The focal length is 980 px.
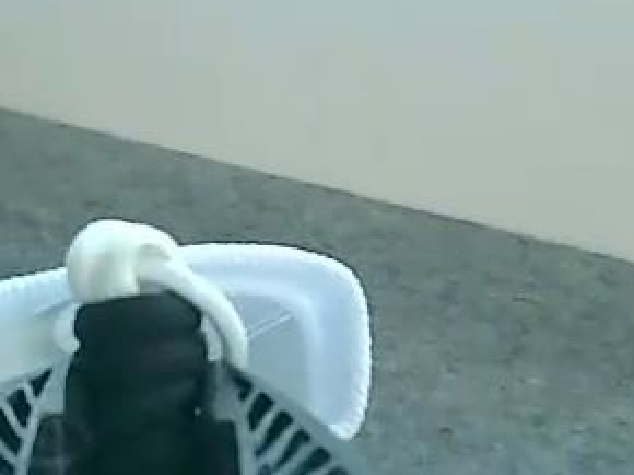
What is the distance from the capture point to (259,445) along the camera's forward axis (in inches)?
4.42

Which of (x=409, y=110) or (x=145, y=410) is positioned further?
(x=409, y=110)

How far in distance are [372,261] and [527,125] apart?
11.2cm

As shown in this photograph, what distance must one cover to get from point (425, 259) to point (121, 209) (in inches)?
6.67

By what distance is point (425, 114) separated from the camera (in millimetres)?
550

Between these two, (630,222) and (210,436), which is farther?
(630,222)

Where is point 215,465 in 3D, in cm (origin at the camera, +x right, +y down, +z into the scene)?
(-1.2, 2.7, 12.0)

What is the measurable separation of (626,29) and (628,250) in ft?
0.43

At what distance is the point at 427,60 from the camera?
53.4 cm

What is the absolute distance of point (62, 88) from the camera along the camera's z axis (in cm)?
55.3

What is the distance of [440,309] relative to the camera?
51.5 cm

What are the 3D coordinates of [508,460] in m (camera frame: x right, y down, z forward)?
(0.079, 0.093, 0.429)

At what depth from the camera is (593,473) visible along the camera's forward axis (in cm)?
43.6

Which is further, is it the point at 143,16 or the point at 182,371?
the point at 143,16

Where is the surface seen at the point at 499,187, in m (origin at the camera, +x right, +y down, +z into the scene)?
(0.101, -0.029, 0.568)

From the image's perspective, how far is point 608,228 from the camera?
0.57 metres

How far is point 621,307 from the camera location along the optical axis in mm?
565

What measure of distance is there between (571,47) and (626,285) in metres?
0.15

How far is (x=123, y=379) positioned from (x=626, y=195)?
0.49 m

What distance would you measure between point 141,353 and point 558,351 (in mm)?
415

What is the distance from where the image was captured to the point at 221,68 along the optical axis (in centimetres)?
54.4
